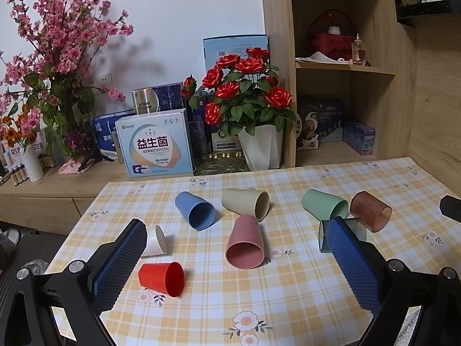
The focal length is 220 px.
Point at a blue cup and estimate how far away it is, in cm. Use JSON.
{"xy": [193, 206], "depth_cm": 48.1}
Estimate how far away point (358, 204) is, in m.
0.463
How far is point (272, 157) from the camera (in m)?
0.761
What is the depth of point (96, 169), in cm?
93.0
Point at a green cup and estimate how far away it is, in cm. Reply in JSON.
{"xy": [324, 206], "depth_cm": 46.3}
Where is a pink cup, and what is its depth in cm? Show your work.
Position in the image: (246, 249)
Edges: (227, 242), (263, 242)
Apparent size = 263 - 227 = 36 px
True size ~ 6.3 cm
Depth = focal length * true size / apparent size = 220 * 6.3 / 36 = 38.5 cm
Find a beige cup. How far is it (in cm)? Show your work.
Position in the image: (241, 201)
Edges: (221, 198), (269, 207)
Apparent size = sqrt((269 - 221)**2 + (207 - 198)**2) = 49 px
True size ~ 12.1 cm
Depth = focal length * true size / apparent size = 220 * 12.1 / 49 = 54.3 cm
